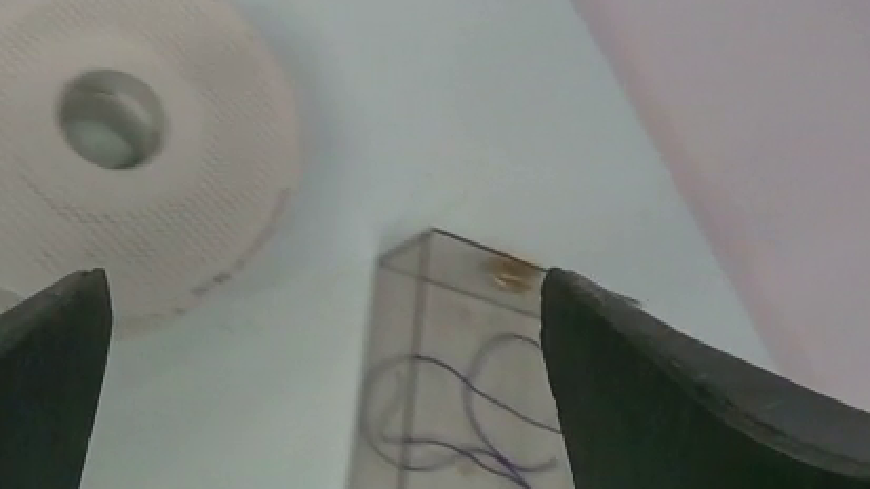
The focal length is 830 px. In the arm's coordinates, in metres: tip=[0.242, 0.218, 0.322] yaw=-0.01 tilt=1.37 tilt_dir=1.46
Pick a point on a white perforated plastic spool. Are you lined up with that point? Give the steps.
White perforated plastic spool: pixel (9, 209)
Going straight down, the gripper lands at: (43, 478)
Offset right in the picture: about -0.042 m
Offset up in the picture: about 0.105 m
Picture right, in the arm's axes = (cos(yaw), sin(yaw)) = (cos(-0.01), sin(-0.01)) = (1.000, -0.010)
Picture up, in the arm's axes = (-sin(yaw), cos(yaw)) = (0.010, 1.000)
Move = offset right * picture right + offset up * picture up = -0.042 * (1.000, -0.010) + 0.105 * (0.010, 1.000) = (-0.041, 0.105) m
Goal = tip + move = (0.242, 0.218) + (-0.041, 0.105) = (0.201, 0.323) m
Length of the move = sqrt((-0.041)^2 + 0.105^2) = 0.113 m
Lined up (within 0.02 m)? 0.113 >= 0.02, so no
